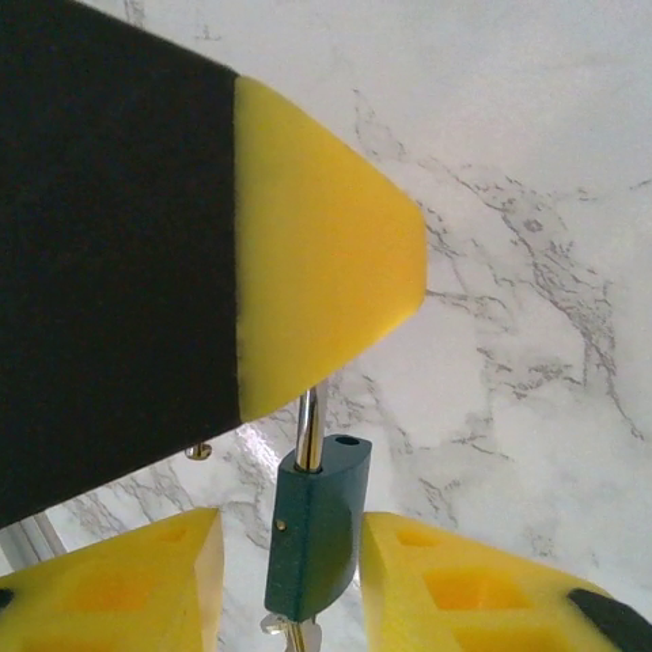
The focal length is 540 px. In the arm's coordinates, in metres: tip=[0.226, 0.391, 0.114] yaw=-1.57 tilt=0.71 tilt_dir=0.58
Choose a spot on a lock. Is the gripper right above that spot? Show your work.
Lock: at (315, 531)
Spot straight below the gripper: (291, 536)
Offset right in the picture ~ 0.006 m
Offset up in the picture ~ 0.002 m
Picture right, in the arm's axes = (cos(yaw), sin(yaw)) = (cos(-1.57), sin(-1.57)) = (0.001, -1.000)
Picture up, in the arm's axes = (-sin(yaw), cos(yaw)) = (1.000, 0.001)
Move = offset right * picture right + offset up * picture up = 0.006 * (0.001, -1.000) + 0.002 * (1.000, 0.001) = (0.002, -0.006) m
Goal = tip + move = (0.226, 0.391) + (0.002, -0.006) = (0.228, 0.385) m
Distance to move = sqrt(0.002**2 + (-0.006)**2) = 0.006 m
Lined up (within 0.02 m)? 0.006 < 0.02, so yes
